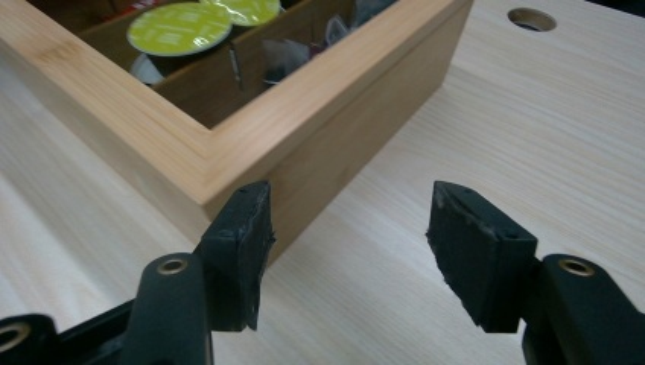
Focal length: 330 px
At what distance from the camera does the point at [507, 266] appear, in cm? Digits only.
6.8

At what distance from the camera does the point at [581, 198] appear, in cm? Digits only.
21.6

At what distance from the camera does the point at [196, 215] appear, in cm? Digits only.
11.9

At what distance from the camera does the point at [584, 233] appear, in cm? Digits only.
20.0

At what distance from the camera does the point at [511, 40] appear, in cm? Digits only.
32.8

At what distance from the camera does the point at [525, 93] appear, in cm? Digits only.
27.9

